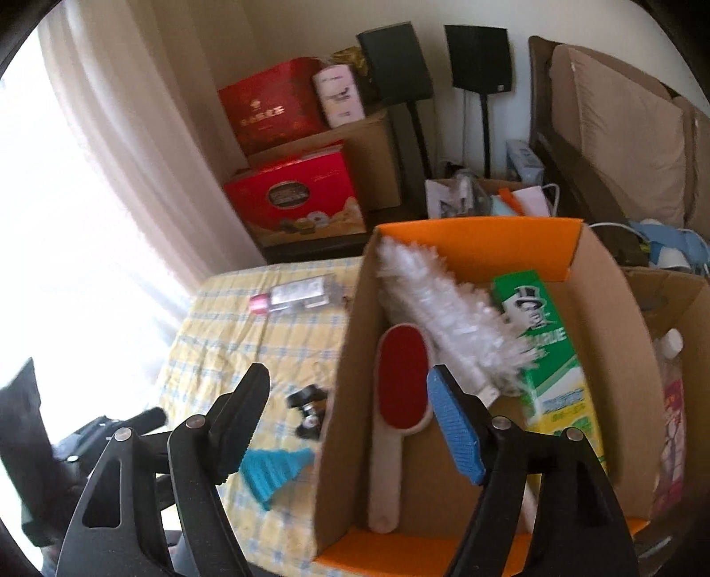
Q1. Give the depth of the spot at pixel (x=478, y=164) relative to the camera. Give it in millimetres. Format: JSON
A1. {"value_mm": 794}

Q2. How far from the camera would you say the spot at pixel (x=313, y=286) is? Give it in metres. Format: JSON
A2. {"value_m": 0.316}

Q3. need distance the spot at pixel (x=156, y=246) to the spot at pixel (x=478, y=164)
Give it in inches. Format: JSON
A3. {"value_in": 37.6}

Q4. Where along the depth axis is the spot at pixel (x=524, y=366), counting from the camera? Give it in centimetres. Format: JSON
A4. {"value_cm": 17.9}

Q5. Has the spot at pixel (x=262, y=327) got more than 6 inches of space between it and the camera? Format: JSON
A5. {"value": true}

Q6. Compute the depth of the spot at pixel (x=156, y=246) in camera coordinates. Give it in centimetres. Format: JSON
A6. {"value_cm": 37.5}

